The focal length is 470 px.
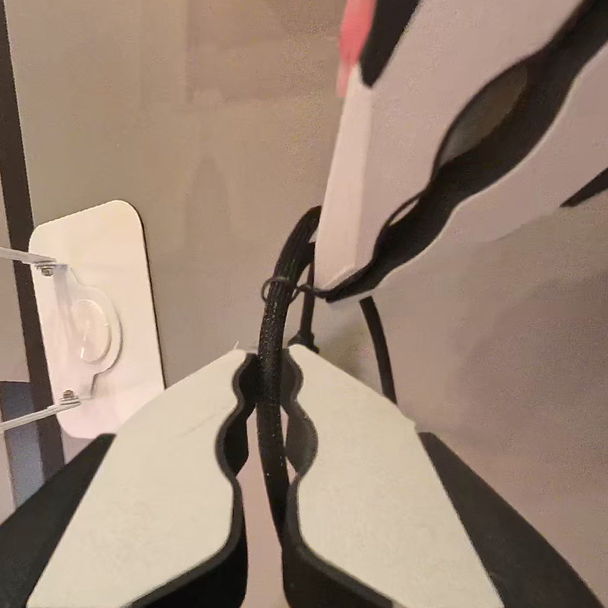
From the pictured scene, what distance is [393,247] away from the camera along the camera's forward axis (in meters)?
0.14

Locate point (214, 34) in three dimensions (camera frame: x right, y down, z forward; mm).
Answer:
(-71, -193, 393)

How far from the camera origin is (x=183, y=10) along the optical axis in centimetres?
40.5

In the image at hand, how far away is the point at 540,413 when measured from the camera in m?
0.29

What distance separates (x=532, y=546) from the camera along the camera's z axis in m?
0.07

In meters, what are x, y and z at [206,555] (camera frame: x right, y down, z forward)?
(-0.015, 0.037, 0.063)

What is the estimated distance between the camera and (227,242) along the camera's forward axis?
15.44 inches

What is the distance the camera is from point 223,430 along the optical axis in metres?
0.09

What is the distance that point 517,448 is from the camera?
296 mm

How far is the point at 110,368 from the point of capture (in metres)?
0.45

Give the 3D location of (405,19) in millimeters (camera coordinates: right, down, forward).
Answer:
(17, -48, 97)

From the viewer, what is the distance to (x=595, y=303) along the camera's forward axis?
282mm
